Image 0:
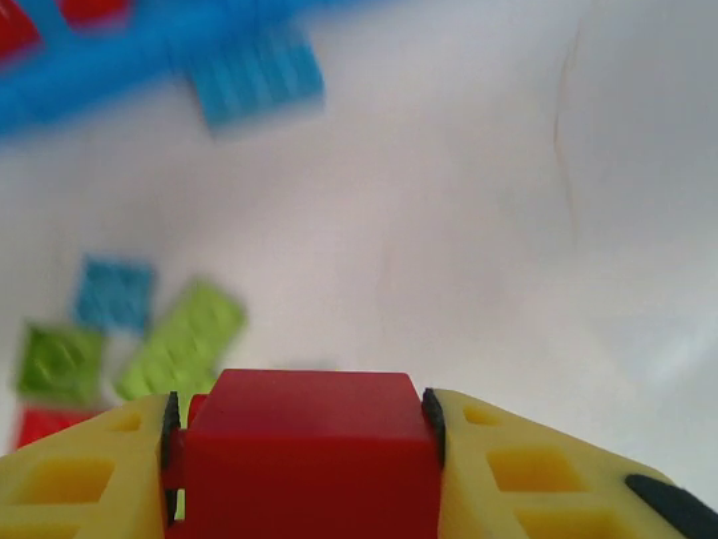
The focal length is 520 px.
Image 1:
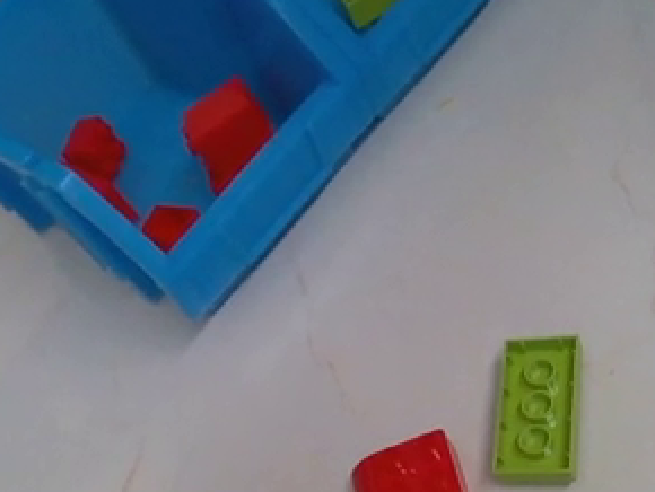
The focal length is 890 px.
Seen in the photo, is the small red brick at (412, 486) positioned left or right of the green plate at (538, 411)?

left

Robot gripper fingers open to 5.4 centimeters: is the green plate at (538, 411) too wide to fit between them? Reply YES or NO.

NO

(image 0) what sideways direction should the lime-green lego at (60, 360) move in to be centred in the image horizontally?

right

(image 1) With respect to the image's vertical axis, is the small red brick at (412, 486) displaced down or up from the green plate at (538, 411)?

down

